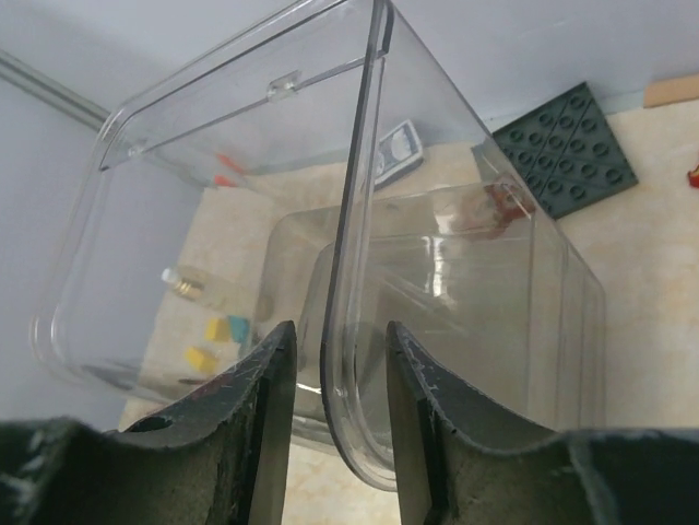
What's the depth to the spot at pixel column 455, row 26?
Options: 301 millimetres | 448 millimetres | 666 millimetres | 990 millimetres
448 millimetres
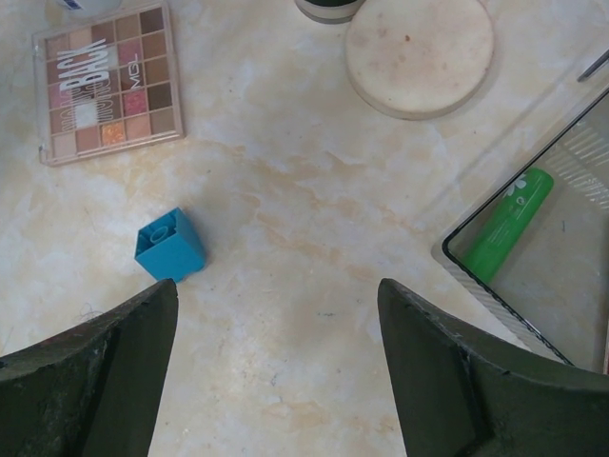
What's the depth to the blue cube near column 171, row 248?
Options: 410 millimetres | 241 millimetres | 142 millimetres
241 millimetres
